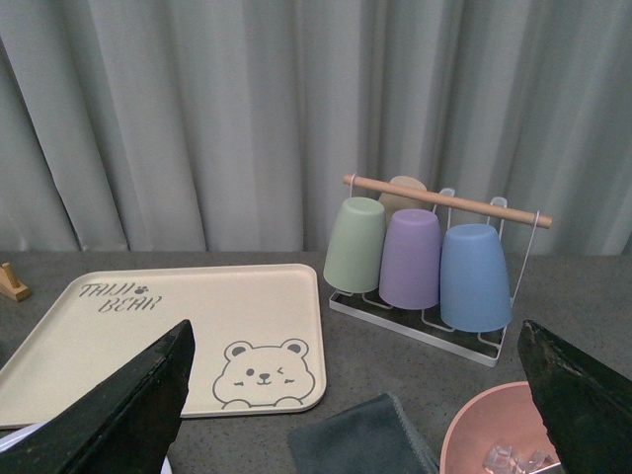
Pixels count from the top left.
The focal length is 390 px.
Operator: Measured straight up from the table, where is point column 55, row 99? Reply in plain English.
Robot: Relative to the table, the height of point column 55, row 99 is 268 mm.
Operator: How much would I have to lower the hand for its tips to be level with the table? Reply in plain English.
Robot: To bring its tips level with the table, the hand must descend 292 mm.
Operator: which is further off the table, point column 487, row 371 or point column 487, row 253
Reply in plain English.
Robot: The one that's higher is point column 487, row 253.
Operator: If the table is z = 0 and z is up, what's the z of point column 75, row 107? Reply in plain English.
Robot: Point column 75, row 107 is 255 mm above the table.
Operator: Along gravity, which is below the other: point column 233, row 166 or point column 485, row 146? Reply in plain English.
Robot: Of point column 233, row 166 and point column 485, row 146, point column 233, row 166 is lower.
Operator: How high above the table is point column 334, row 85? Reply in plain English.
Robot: Measured up from the table, point column 334, row 85 is at 278 mm.
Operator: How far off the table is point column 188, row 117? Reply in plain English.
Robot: Point column 188, row 117 is 234 mm above the table.
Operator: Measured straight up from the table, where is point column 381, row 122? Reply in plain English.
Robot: Measured up from the table, point column 381, row 122 is at 217 mm.
